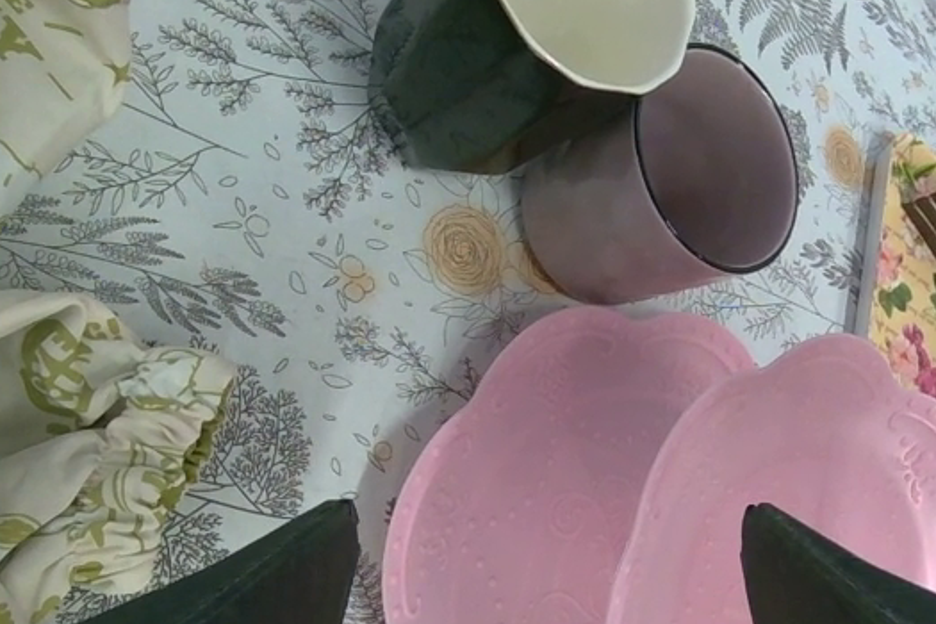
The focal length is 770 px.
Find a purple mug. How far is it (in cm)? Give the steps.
Pixel: (681, 197)
Edges: (556, 285), (781, 116)
Apparent size = sqrt((781 - 556)**2 + (285 - 116)**2) = 281 px
Physical size ~ 11.7 cm
Depth = focal length * physical size / apparent size = 770 * 11.7 / 281 = 32.1 cm
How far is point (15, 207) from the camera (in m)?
0.212
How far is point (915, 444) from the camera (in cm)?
28.6
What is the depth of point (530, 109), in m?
0.243
